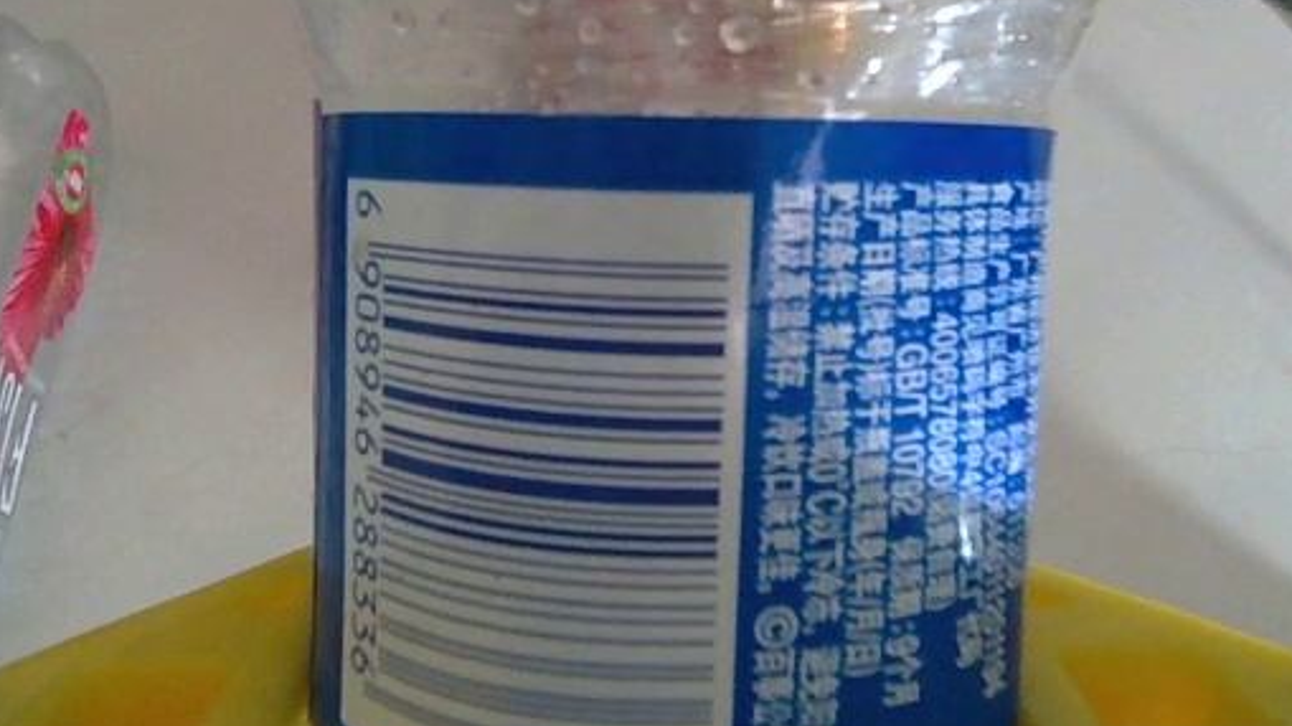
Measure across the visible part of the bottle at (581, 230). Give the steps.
Physical size ~ 4.5 cm
Edges: (321, 230), (1044, 230)
Size in pixels = 1044 - 321 = 723 px
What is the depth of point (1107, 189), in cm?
37.1
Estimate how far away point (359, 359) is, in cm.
6.1
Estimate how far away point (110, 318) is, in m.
0.231
